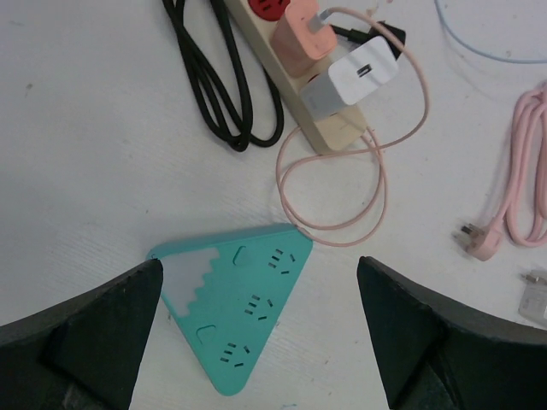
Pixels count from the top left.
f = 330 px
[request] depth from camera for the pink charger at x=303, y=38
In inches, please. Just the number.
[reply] 9.2
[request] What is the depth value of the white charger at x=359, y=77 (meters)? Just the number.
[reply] 0.232
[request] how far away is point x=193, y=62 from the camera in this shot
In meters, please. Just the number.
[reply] 0.282
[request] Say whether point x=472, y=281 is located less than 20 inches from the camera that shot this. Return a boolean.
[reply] True
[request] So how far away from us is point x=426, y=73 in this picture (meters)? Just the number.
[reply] 0.356
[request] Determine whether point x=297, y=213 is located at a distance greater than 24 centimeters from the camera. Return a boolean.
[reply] True
